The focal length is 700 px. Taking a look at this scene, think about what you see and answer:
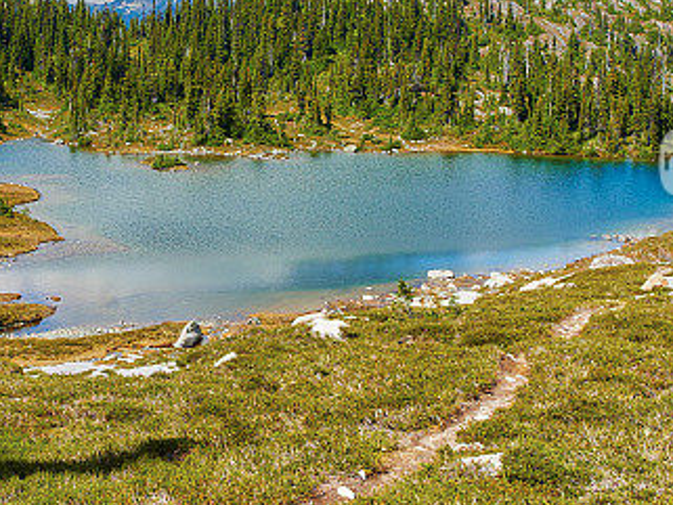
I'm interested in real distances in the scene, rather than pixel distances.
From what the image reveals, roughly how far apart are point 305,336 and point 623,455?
1356cm

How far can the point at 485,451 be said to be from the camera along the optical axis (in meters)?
14.2

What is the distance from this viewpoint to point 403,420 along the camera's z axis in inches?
645

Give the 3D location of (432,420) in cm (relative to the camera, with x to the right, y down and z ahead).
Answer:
(207, 363, 1656)

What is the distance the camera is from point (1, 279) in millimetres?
55943

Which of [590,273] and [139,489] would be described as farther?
[590,273]

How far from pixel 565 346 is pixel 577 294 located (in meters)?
12.5

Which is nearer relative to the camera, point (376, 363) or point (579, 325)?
point (376, 363)

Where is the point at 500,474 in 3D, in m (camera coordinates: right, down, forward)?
(2.69, 3.65, 12.72)

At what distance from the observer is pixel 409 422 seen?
16322 millimetres

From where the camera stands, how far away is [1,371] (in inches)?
941

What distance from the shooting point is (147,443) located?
14.9 meters

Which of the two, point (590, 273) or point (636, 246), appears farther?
point (636, 246)

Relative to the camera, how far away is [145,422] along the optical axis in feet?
53.9

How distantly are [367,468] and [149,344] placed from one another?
24.6 m

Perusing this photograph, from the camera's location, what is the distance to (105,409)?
17.7m

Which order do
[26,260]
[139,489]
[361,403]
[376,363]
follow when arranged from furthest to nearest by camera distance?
[26,260], [376,363], [361,403], [139,489]

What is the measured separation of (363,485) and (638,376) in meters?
8.98

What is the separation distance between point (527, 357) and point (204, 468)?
11608mm

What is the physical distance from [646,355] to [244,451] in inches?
475

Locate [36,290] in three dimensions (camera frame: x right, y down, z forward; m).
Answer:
(-23.19, 2.75, 53.29)

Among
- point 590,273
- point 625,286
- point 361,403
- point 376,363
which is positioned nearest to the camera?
point 361,403

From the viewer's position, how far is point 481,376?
19.3 metres
